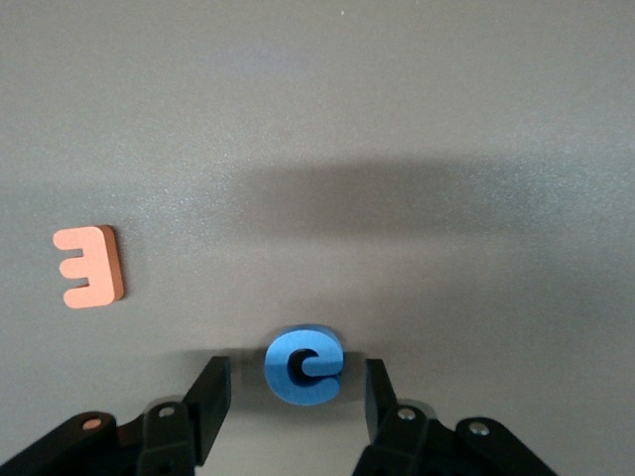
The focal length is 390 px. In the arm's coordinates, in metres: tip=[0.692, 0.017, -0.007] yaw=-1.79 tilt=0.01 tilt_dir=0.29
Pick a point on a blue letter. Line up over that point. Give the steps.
Blue letter: pixel (302, 367)
Going straight down, the gripper lands at: (296, 387)
Error right in the image ≈ 0.003 m
Error up in the image ≈ 0.011 m
Image right, in the arm's axes = (cos(yaw), sin(yaw)) = (cos(-1.79), sin(-1.79)) = (-0.217, -0.976)
Image up, in the arm's axes = (-sin(yaw), cos(yaw)) = (0.976, -0.217)
Move = error right × image right + error up × image up = 0.003 × (-0.217, -0.976) + 0.011 × (0.976, -0.217) = (0.010, -0.005) m
New position = tip + move = (0.692, 0.017) + (0.010, -0.005) = (0.702, 0.012) m
Distance to move = √(0.010² + (-0.005)²) = 0.011 m
Lined up already (within 0.02 m)? 0.011 < 0.02, so yes
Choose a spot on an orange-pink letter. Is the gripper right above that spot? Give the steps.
Orange-pink letter: pixel (91, 266)
Going straight down, the gripper lands at: (296, 387)
Error right in the image ≈ -0.079 m
Error up in the image ≈ 0.055 m
Image right, in the arm's axes = (cos(yaw), sin(yaw)) = (cos(-1.79), sin(-1.79)) = (-0.217, -0.976)
Image up, in the arm's axes = (-sin(yaw), cos(yaw)) = (0.976, -0.217)
Move = error right × image right + error up × image up = -0.079 × (-0.217, -0.976) + 0.055 × (0.976, -0.217) = (0.071, 0.065) m
New position = tip + move = (0.692, 0.017) + (0.071, 0.065) = (0.763, 0.082) m
Distance to move = √(0.071² + 0.065²) = 0.096 m
Lined up (within 0.02 m)? 0.096 ≥ 0.02, so no
